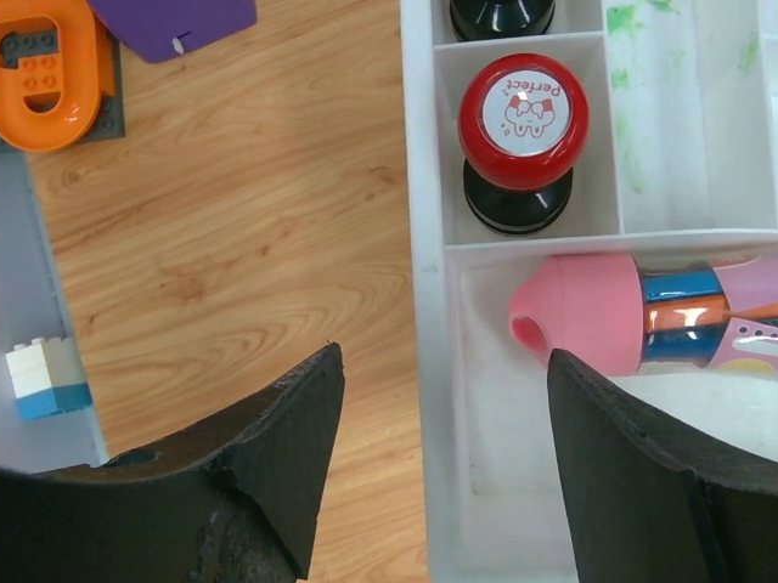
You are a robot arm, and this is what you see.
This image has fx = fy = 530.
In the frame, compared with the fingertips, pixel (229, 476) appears lower.
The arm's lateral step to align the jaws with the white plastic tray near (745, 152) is 10.4 cm to the right.
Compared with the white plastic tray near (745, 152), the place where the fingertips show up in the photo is lower.
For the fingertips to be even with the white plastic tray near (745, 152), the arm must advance 7.2 cm.
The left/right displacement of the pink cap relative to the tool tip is 4.2 cm to the right.
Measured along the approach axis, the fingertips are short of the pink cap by 2.1 cm.
